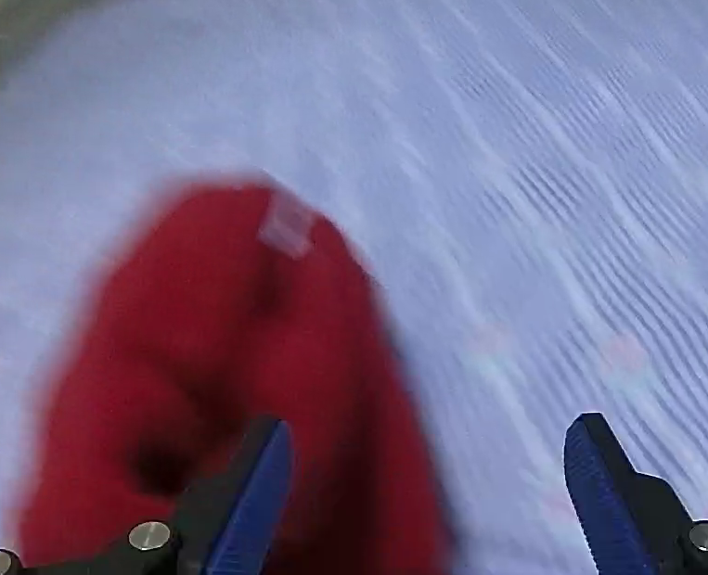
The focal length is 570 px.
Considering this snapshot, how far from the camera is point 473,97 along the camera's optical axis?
0.420 meters

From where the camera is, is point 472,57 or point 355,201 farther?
point 472,57

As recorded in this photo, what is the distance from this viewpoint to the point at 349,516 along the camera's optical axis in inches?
7.53

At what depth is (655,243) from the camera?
0.260 meters

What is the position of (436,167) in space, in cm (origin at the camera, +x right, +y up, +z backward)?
(5.3, 7.8, -36.6)

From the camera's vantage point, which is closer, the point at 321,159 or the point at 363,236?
the point at 363,236

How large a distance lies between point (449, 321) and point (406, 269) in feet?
0.152

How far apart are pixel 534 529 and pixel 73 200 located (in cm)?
54.5

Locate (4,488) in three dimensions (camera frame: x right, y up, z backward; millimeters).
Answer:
(-222, -124, -294)

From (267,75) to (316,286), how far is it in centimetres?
45.5

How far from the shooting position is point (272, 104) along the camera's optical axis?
53.9 centimetres

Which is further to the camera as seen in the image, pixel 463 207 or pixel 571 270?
pixel 463 207

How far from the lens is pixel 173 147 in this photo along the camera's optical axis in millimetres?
550

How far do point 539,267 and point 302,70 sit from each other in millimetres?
407

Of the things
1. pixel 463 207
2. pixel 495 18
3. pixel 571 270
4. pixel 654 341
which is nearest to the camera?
pixel 654 341

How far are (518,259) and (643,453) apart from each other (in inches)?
4.87

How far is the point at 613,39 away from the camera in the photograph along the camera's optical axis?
1.423 feet

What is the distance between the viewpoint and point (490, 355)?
253 millimetres

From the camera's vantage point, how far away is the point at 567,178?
31.6 centimetres

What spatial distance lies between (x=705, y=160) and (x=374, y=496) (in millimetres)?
265

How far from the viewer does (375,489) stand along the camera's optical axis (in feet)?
0.651

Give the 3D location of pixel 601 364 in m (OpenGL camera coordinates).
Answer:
(0.105, -0.034, -0.228)

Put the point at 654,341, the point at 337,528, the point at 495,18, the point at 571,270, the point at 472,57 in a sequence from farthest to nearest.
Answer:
1. the point at 495,18
2. the point at 472,57
3. the point at 571,270
4. the point at 654,341
5. the point at 337,528
